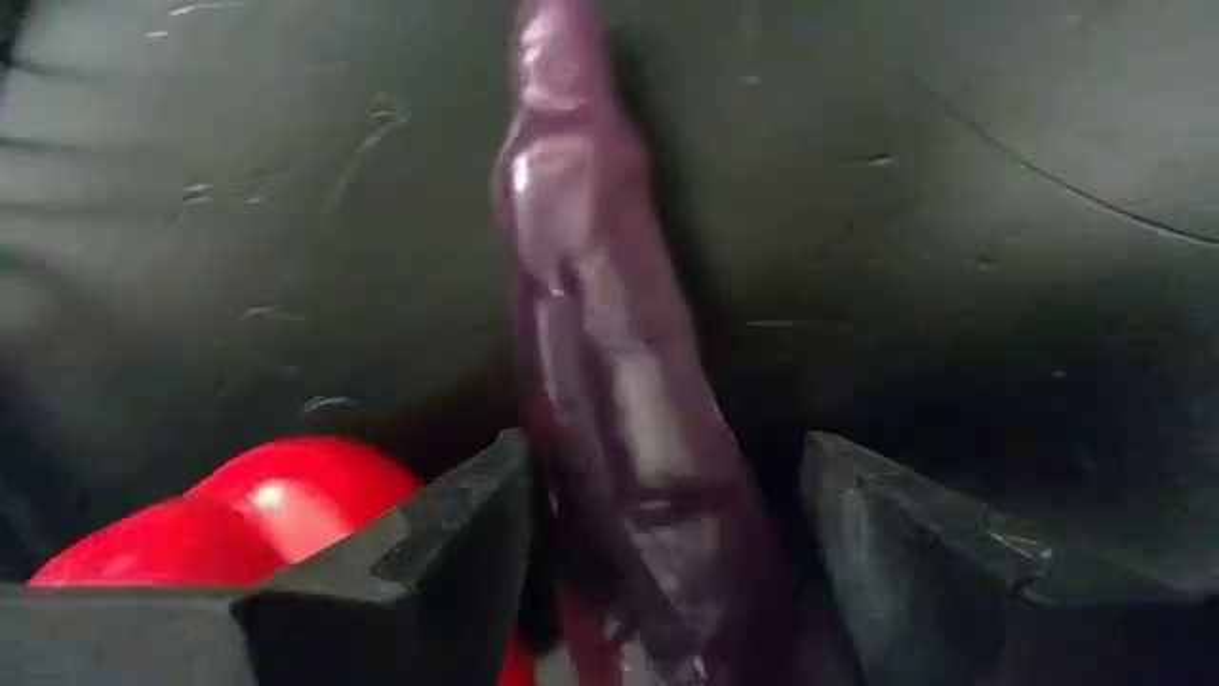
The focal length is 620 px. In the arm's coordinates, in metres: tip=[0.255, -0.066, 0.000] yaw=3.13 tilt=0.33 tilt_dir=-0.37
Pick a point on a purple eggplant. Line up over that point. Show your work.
Purple eggplant: at (619, 382)
Going straight down, the gripper lands at: (672, 456)
Error right in the picture ≈ -0.005 m
Error up in the picture ≈ 0.017 m
Picture right, in the arm's axes = (cos(yaw), sin(yaw)) = (cos(3.13), sin(3.13)) = (-1.000, 0.012)
Picture up, in the arm's axes = (-sin(yaw), cos(yaw)) = (-0.012, -1.000)
Move = error right × picture right + error up × picture up = -0.005 × (-1.000, 0.012) + 0.017 × (-0.012, -1.000) = (0.005, -0.017) m
Target = tip + move = (0.255, -0.066) + (0.005, -0.017) = (0.260, -0.083) m
Distance to move = √(0.005² + (-0.017)²) = 0.018 m
Lined up already (within 0.02 m)? 0.018 < 0.02, so yes
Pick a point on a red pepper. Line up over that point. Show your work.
Red pepper: at (248, 505)
Going straight down, the gripper lands at: (672, 456)
Error right in the picture ≈ -0.065 m
Error up in the picture ≈ -0.004 m
Picture right, in the arm's axes = (cos(yaw), sin(yaw)) = (cos(3.13), sin(3.13)) = (-1.000, 0.012)
Picture up, in the arm's axes = (-sin(yaw), cos(yaw)) = (-0.012, -1.000)
Move = error right × picture right + error up × picture up = -0.065 × (-1.000, 0.012) + (-0.004) × (-0.012, -1.000) = (0.065, 0.003) m
Target = tip + move = (0.255, -0.066) + (0.065, 0.003) = (0.320, -0.063) m
Distance to move = √(0.065² + 0.003²) = 0.065 m
Lined up already (within 0.02 m)? 0.065 ≥ 0.02, so no
